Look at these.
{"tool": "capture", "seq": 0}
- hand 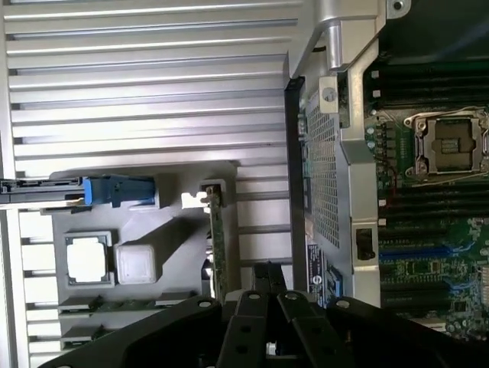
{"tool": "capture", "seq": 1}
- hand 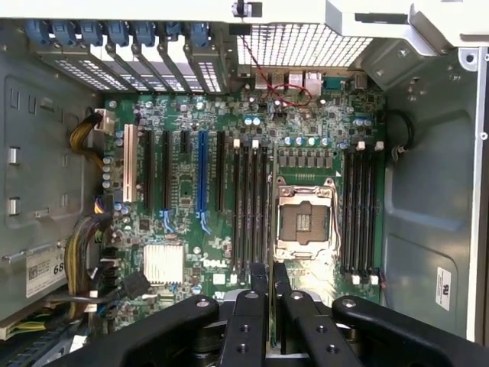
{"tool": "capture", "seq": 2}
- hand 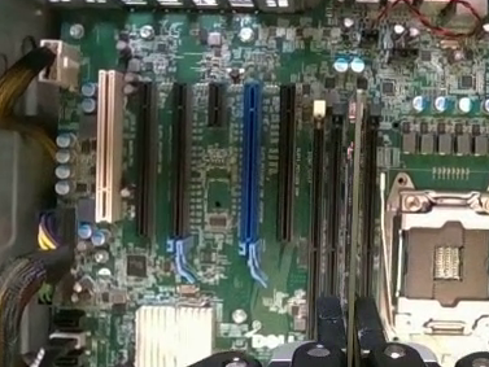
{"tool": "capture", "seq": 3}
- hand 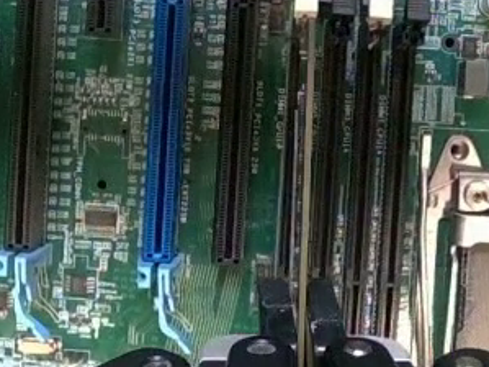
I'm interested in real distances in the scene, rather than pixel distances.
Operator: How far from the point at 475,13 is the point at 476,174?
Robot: The distance separating the point at 476,174 and the point at 475,13 is roughly 4.8 centimeters.
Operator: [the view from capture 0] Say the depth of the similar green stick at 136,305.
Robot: As far as I can tell, the similar green stick at 136,305 is 34.1 centimeters from the camera.
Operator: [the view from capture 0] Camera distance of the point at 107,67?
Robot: The camera is separated from the point at 107,67 by 35.0 centimeters.
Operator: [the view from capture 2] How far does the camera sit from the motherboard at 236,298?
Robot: The motherboard at 236,298 has a depth from the camera of 30.4 centimeters.
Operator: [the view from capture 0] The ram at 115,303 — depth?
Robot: The distance from the camera to the ram at 115,303 comes out to 34.4 centimeters.
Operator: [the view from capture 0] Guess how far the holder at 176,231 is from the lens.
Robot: Relative to the camera, the holder at 176,231 sits at a depth of 31.2 centimeters.
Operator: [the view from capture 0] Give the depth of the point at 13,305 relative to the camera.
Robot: The distance from the camera to the point at 13,305 comes out to 36.4 centimeters.
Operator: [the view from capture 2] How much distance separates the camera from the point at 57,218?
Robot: The picture puts the point at 57,218 at a depth of 29.2 centimeters.
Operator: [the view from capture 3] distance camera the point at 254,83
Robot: The depth of the point at 254,83 is 19.0 centimeters.
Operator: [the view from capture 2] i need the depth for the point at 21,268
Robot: Looking through the camera, the point at 21,268 is about 23.8 centimeters away.
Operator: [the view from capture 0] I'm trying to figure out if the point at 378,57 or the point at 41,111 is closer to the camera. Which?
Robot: The nearer to the camera, of the point at 378,57 and the point at 41,111, is the point at 378,57.
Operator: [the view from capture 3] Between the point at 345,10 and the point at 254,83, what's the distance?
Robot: The point at 254,83 lies at a distance from the point at 345,10 of about 3.5 centimeters.
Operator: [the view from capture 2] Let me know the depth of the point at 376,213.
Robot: From the lens, the point at 376,213 is about 28.9 centimeters away.
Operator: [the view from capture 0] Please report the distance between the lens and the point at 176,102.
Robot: The distance from the camera to the point at 176,102 is 35.1 centimeters.
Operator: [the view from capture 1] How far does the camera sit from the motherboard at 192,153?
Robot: The distance from the camera to the motherboard at 192,153 is 34.3 centimeters.
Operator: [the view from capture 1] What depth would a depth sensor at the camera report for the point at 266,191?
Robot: The range from the camera to the point at 266,191 is 33.9 centimeters.
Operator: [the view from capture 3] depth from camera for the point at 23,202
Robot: From where the picture was taken, the point at 23,202 is about 18.9 centimeters away.
